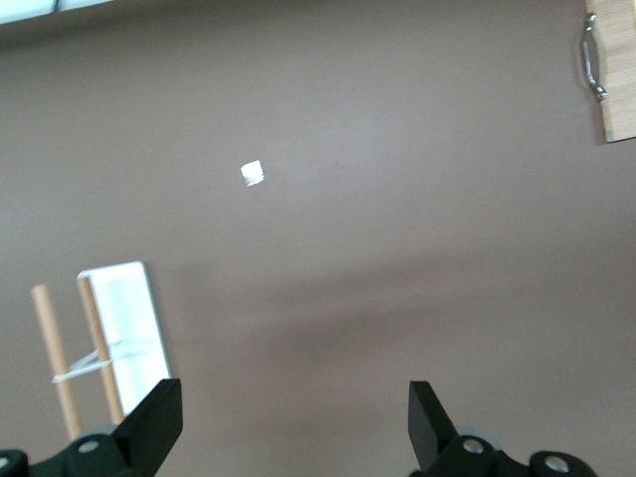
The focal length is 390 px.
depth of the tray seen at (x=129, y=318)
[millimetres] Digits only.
602
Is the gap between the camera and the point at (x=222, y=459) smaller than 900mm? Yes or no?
Yes.
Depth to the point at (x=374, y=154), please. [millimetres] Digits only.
563
